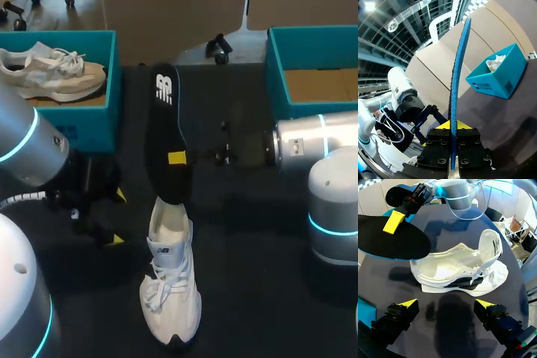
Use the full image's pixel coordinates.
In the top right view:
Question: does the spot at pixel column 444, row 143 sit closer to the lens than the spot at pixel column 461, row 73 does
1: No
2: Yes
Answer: 2: Yes

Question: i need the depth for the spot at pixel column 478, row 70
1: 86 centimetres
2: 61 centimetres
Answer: 2: 61 centimetres

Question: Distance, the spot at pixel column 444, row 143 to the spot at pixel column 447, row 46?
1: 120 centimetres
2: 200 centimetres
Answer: 2: 200 centimetres

